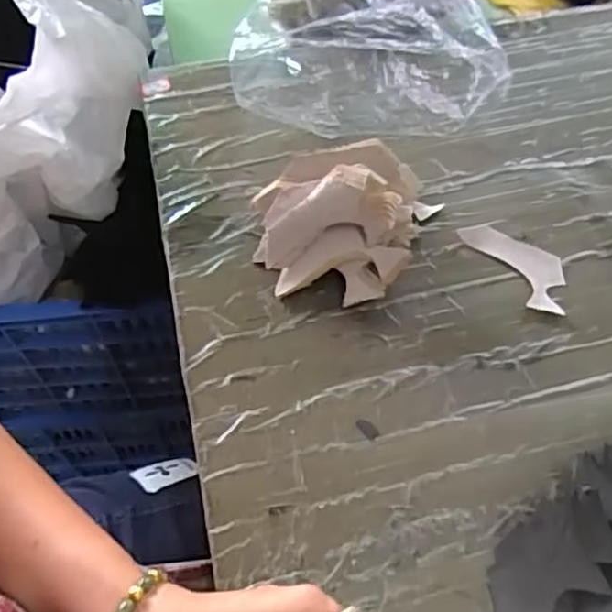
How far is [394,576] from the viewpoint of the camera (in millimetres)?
395

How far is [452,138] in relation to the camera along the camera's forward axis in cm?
57.1

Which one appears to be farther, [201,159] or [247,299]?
[201,159]

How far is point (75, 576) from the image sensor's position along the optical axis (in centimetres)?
31.6

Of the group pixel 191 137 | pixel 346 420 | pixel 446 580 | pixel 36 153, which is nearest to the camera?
pixel 446 580

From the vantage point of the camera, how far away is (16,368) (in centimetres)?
81.1

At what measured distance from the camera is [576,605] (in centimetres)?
38.5

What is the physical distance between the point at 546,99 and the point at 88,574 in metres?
0.536

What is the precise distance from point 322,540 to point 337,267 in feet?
0.608

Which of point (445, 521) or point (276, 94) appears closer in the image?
point (445, 521)

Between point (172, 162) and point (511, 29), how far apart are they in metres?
0.374

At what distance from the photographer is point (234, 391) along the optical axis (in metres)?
0.449

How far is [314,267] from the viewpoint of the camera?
0.478 m

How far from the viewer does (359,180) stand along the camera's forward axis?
45.1cm

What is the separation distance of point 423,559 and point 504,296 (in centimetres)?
19.9

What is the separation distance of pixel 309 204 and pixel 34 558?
0.271 m

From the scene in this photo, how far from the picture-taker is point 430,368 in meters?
0.464

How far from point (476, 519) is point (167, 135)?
0.391 m

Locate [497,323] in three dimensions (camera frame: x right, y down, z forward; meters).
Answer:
(0.140, 0.012, 0.482)

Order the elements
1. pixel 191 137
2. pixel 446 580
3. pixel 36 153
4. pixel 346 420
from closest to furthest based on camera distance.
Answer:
pixel 446 580
pixel 346 420
pixel 36 153
pixel 191 137

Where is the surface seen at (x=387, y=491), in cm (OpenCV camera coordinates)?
(5.1, 11.4, 41.9)

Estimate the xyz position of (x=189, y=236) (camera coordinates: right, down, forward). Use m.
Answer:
(-0.093, -0.056, 0.512)

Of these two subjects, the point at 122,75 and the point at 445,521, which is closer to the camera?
the point at 445,521
